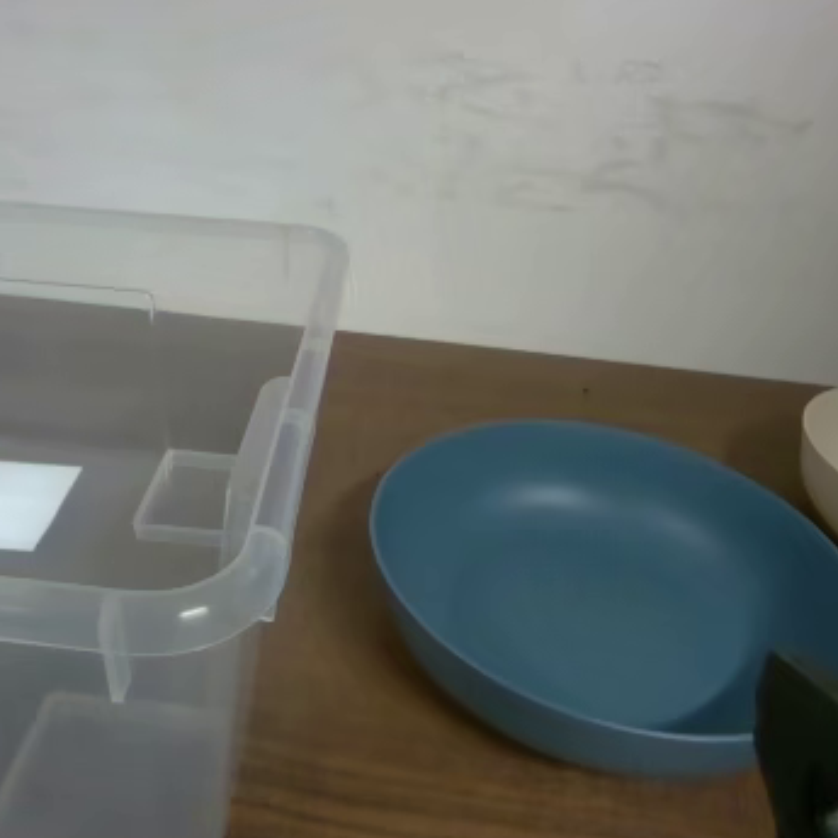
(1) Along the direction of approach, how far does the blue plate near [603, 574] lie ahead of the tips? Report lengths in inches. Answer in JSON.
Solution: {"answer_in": 9.4}
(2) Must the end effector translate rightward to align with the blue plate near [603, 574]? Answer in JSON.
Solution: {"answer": true}
